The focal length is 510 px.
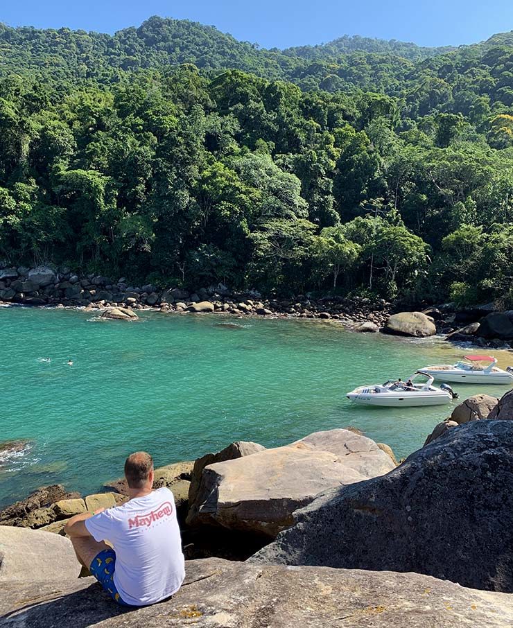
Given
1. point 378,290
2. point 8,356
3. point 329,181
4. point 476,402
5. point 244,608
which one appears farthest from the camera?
point 329,181

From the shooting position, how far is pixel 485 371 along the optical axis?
82.0 ft

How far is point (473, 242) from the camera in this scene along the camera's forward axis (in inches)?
1638

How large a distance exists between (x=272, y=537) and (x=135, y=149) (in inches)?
1985

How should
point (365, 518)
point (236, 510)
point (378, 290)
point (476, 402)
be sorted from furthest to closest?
1. point (378, 290)
2. point (476, 402)
3. point (236, 510)
4. point (365, 518)

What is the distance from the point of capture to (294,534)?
4844mm

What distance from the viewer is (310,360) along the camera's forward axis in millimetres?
28875

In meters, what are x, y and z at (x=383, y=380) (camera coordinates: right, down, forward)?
(6.24, 3.30, 25.08)

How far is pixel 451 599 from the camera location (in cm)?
326

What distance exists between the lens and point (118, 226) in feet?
162

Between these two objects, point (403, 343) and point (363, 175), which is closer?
point (403, 343)

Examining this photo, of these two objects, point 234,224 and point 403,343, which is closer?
point 403,343

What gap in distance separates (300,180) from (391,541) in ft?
174

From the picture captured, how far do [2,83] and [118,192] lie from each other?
78.2 ft

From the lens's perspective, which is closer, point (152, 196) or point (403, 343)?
point (403, 343)

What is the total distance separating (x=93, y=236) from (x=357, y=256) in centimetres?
2602

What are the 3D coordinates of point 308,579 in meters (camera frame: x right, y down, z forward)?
(0.38, 1.94, 3.71)

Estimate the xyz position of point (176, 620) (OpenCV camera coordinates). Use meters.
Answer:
(-0.52, 1.98, 3.30)

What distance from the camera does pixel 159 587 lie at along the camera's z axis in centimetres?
369

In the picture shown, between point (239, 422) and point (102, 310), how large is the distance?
26593 millimetres

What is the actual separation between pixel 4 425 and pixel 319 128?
60888 millimetres

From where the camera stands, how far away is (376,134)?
65.2m

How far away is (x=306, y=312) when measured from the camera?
42.6m
